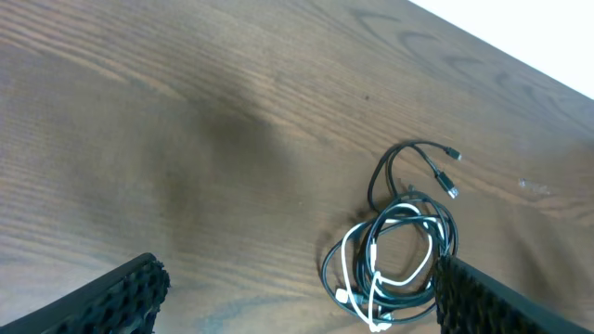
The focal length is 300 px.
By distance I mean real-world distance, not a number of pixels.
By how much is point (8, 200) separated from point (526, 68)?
87.9cm

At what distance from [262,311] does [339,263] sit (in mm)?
100

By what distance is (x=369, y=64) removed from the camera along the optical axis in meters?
0.463

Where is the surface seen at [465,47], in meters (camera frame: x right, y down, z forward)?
(0.324, -0.234, 0.584)

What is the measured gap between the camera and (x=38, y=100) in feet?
0.909

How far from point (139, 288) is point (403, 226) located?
362 millimetres

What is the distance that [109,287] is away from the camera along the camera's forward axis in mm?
71

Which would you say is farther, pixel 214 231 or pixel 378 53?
pixel 378 53

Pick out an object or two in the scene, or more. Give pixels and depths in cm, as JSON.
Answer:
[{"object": "coil", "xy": [394, 260], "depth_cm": 37.1}]

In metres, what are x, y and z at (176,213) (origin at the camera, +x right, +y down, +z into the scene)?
(-0.119, 0.045, 0.293)

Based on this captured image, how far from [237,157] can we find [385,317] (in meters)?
0.243

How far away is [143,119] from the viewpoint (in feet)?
1.013

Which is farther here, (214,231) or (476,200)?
(476,200)

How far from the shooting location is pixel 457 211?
43.8 cm

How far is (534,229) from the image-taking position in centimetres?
49.3

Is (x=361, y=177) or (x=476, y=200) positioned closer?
(x=361, y=177)

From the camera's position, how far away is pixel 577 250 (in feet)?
1.707

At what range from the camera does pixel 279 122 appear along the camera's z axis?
0.369 metres
